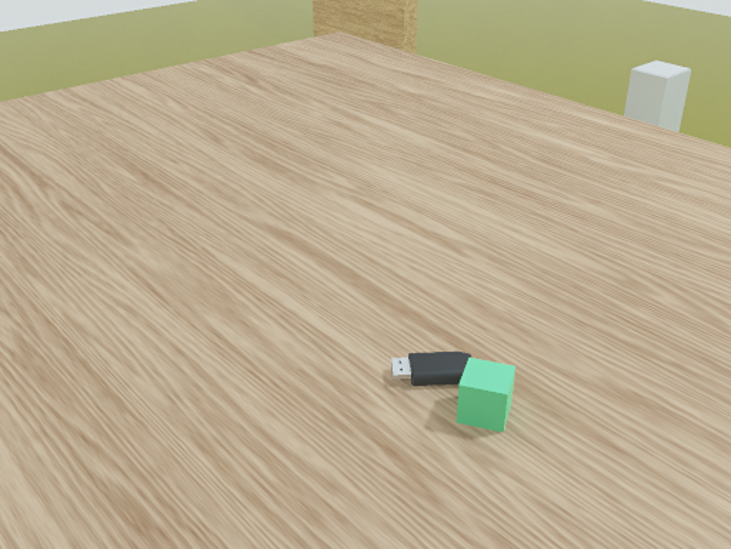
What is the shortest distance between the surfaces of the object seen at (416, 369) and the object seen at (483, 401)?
0.6cm

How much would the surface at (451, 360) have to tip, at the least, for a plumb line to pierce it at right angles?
0°

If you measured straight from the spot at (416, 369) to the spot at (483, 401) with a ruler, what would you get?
4.4cm

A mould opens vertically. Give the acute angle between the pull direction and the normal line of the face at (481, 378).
0°

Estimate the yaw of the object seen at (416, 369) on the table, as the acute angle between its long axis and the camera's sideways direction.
4°

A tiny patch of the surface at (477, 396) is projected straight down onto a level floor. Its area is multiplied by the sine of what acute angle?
1°

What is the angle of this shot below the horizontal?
30°

